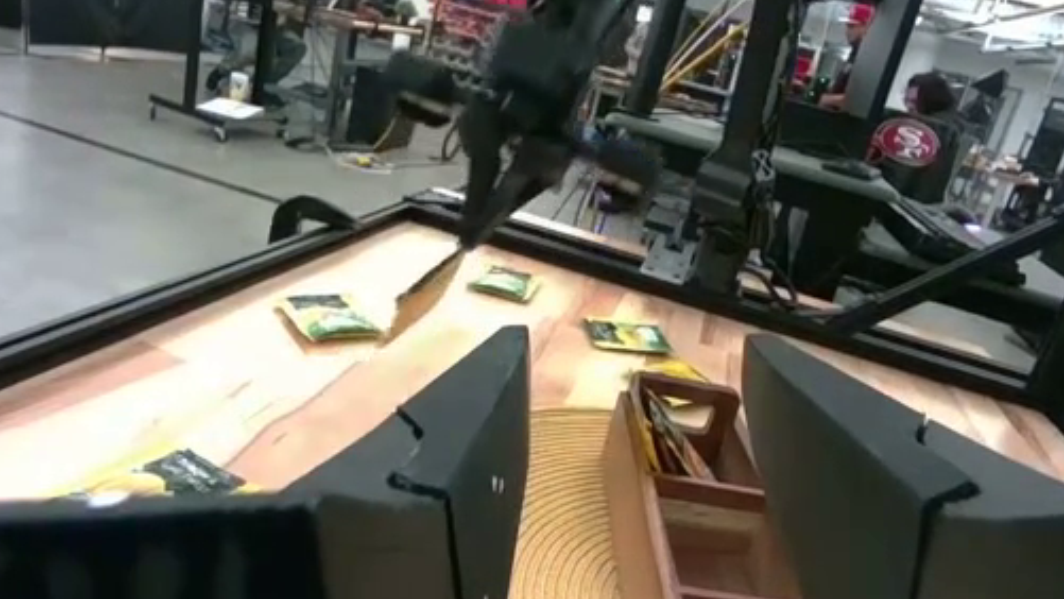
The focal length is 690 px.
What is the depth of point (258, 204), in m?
2.629
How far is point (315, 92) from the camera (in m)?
3.715
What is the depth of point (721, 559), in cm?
35.1
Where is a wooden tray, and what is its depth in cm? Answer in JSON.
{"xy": [701, 563], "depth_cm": 34.8}
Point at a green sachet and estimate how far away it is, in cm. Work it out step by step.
Position in the image: (504, 283)
Edge pixels: (481, 276), (536, 291)
Apparent size = sqrt((536 - 481)^2 + (291 - 276)^2) = 57 px
Real size: about 5.5 cm
Depth = focal length * real size / apparent size = 690 * 5.5 / 57 = 66.6 cm
